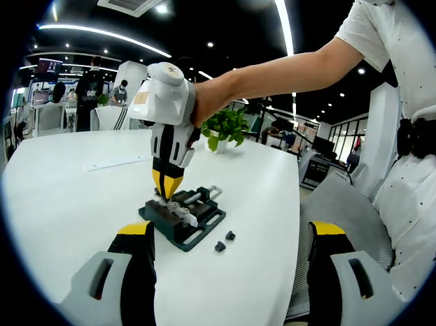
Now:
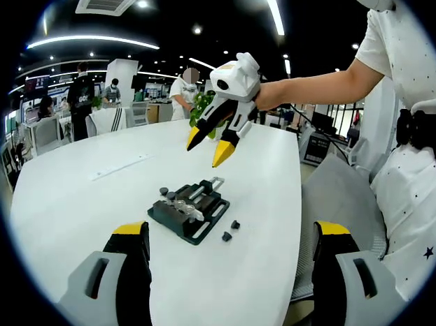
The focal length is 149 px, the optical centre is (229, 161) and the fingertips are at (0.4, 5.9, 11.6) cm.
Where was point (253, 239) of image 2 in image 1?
[248, 250]
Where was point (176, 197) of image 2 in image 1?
[171, 199]
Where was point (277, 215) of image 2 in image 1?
[274, 229]
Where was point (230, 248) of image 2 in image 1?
[224, 258]
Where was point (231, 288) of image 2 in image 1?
[221, 300]
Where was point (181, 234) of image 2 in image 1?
[171, 238]
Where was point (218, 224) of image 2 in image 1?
[212, 233]
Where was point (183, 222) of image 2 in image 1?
[174, 225]
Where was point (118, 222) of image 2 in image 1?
[110, 216]
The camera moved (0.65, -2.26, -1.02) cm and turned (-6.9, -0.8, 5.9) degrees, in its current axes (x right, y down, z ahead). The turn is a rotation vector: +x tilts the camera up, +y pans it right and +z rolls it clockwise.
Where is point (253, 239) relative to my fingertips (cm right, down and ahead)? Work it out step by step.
Same point in image 1: (248, 250)
Lens distortion: too large to triangulate
Depth ~ 26.5 cm
Right of the camera ~ 4.8 cm
Down from the camera ~ 15.6 cm
Offset = (right, down, depth) - fingertips = (4.8, 15.6, 26.5) - (0.4, 5.9, 11.6) = (4.4, 9.7, 14.9) cm
Between the fingers? no
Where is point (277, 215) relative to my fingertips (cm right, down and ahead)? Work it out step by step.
Same point in image 1: (274, 229)
Lens distortion: too large to triangulate
Depth ~ 33.9 cm
Right of the camera ~ 11.9 cm
Down from the camera ~ 13.5 cm
Offset = (right, down, depth) - fingertips = (11.9, 13.5, 33.9) - (0.4, 5.9, 11.6) = (11.5, 7.6, 22.3) cm
Between the fingers? no
